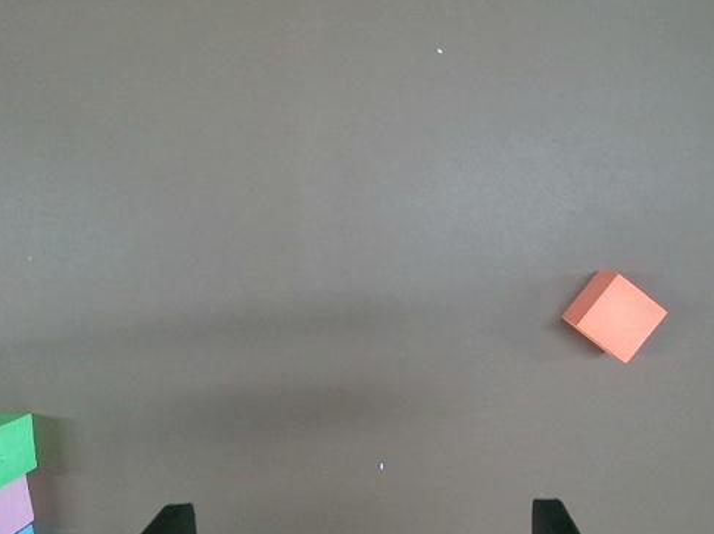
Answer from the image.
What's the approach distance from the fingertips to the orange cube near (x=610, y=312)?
14.4 in.
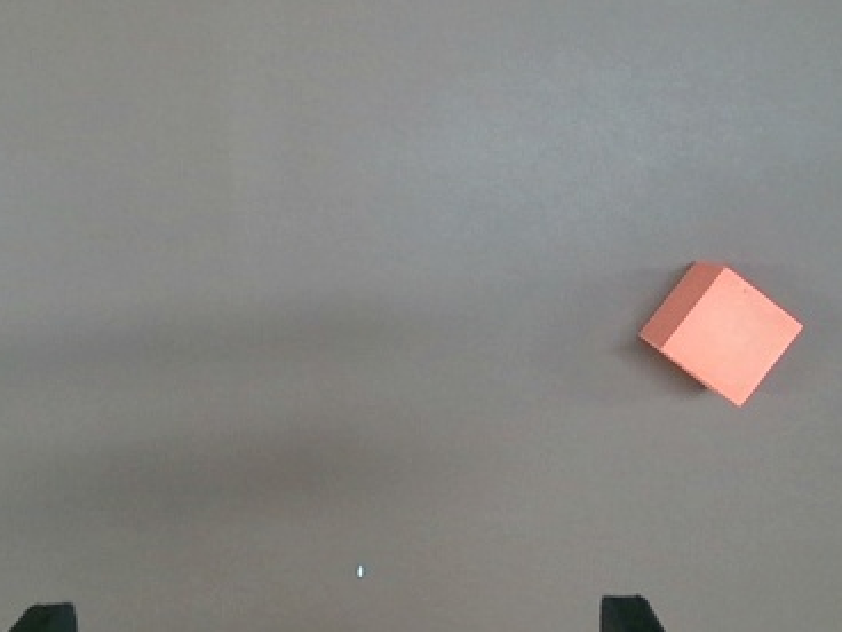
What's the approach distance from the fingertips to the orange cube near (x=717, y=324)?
14.2 in.
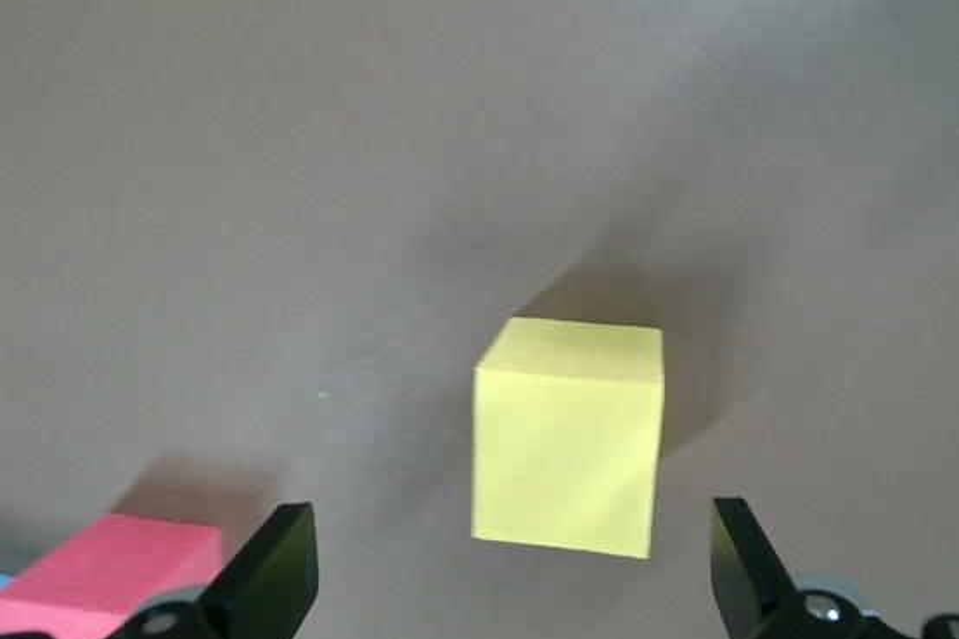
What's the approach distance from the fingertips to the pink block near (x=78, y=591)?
3.7 in.
